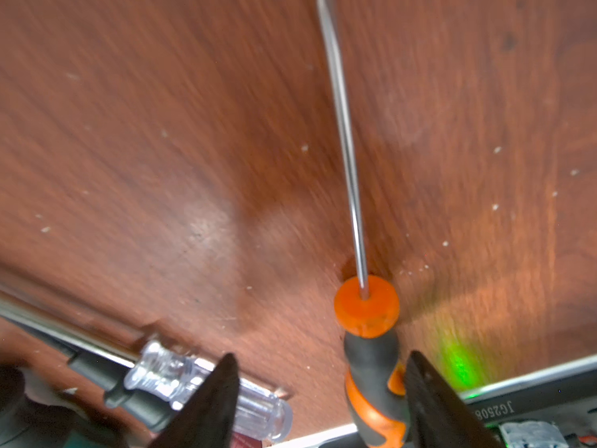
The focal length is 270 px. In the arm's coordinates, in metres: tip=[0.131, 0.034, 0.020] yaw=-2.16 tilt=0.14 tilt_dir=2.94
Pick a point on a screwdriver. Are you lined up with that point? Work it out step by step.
Screwdriver: at (367, 307)
Spot straight below the gripper: (318, 330)
Error right in the picture: about 0.014 m
Error up in the picture: about 0.028 m
Picture right, in the arm's axes = (cos(yaw), sin(yaw)) = (cos(-2.16), sin(-2.16)) = (-0.556, -0.831)
Picture up, in the arm's axes = (-sin(yaw), cos(yaw)) = (0.831, -0.556)
Move = error right * picture right + error up * picture up = 0.014 * (-0.556, -0.831) + 0.028 * (0.831, -0.556) = (0.015, -0.027) m
New position = tip + move = (0.131, 0.034) + (0.015, -0.027) = (0.146, 0.007) m
Length of the move = sqrt(0.015^2 + (-0.027)^2) = 0.031 m
Lined up (within 0.02 m)? 0.031 >= 0.02, so no
